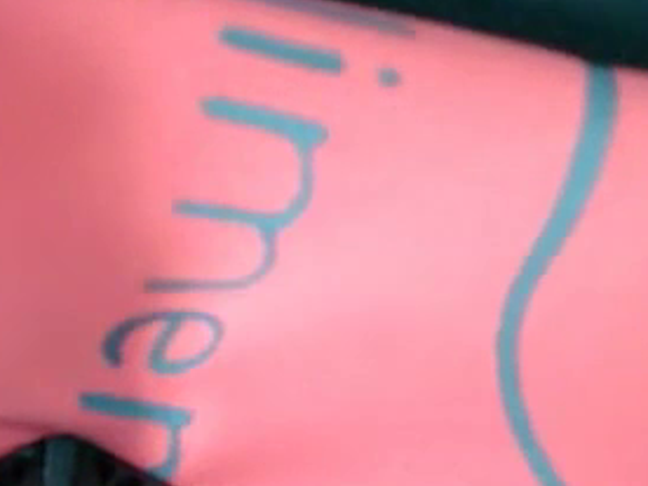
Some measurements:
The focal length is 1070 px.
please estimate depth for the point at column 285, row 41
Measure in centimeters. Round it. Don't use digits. Twelve centimetres
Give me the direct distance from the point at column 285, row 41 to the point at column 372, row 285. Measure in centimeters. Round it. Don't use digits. Three centimetres
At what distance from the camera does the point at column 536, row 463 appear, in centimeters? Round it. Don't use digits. Fourteen centimetres
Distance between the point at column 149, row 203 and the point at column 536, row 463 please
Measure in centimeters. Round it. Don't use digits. Six centimetres
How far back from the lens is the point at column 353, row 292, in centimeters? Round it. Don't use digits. Thirteen centimetres
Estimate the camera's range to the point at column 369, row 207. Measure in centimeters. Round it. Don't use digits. Twelve centimetres
